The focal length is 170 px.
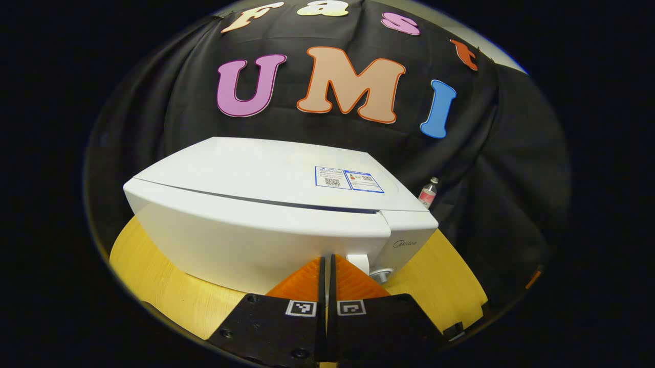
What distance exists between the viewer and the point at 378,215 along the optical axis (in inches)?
5.78

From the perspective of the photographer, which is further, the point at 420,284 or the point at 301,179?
the point at 420,284

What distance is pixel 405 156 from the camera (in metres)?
0.597

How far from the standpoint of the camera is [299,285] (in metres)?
0.090

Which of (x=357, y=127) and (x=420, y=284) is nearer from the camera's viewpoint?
(x=420, y=284)

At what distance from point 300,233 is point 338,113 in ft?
1.720

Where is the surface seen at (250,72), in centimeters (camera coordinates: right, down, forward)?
(-29.1, -49.8, 42.0)

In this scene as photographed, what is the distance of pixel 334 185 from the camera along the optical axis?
0.597 feet

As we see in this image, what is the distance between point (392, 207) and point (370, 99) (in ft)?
1.671

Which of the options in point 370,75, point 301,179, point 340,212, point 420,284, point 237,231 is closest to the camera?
point 237,231

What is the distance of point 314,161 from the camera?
0.794ft

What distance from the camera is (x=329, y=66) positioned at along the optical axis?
0.423 meters

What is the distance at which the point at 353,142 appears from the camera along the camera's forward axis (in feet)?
1.874

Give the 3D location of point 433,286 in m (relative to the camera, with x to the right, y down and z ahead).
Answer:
(0.267, 0.285, 0.272)

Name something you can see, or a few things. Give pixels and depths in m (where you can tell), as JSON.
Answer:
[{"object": "yellow wooden table", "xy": [154, 275]}, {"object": "small bottle", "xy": [428, 193], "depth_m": 0.495}, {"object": "white microwave oven", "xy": [266, 215], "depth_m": 0.121}, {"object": "white handle", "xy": [358, 261], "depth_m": 0.134}, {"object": "round knob", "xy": [381, 275], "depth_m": 0.179}]

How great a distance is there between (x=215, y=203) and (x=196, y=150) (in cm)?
18.5

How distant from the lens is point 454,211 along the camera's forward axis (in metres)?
0.725

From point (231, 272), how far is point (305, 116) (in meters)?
0.548
